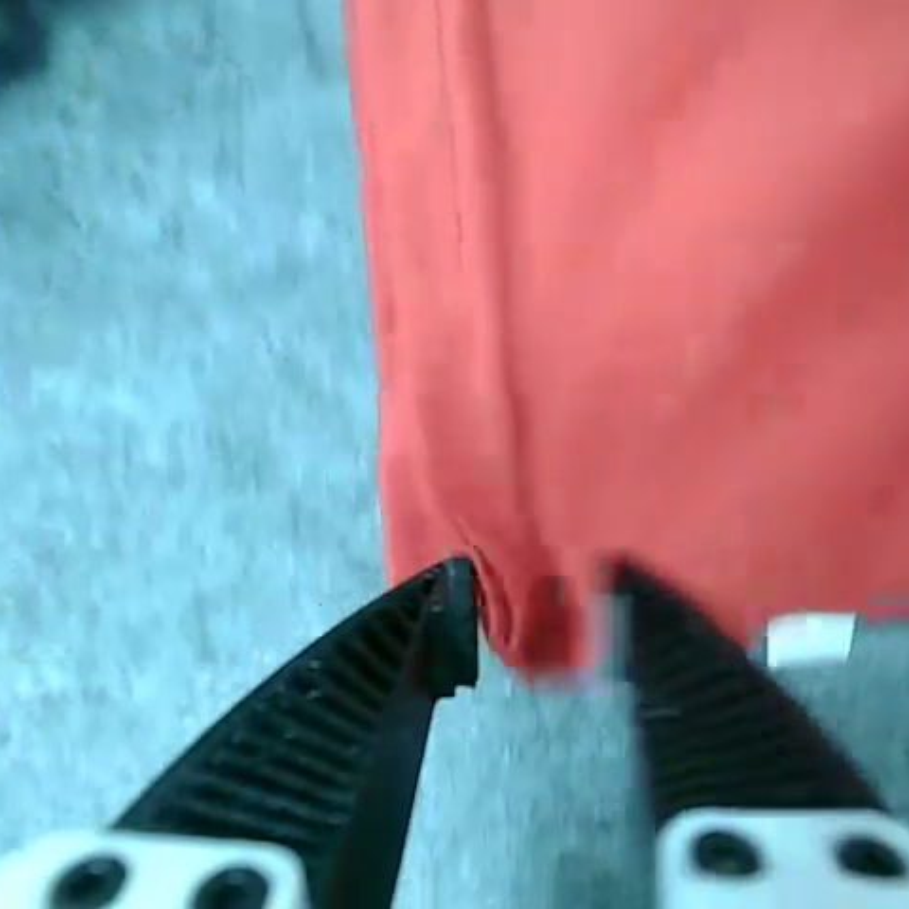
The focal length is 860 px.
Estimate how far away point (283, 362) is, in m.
0.153
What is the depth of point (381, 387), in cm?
15.4
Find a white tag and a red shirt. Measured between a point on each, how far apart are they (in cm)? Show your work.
White tag: at (809, 641), depth ≈ 15.7 cm
Red shirt: at (686, 285), depth ≈ 15.2 cm
Gap in the image plane ≈ 6.8 cm
Depth gap = 15.7 - 15.2 = 0.5 cm
Total distance = √(gap in the image plane² + depth gap²) = √(6.8² + 0.5²) = 6.8 cm
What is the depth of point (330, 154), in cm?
14.8
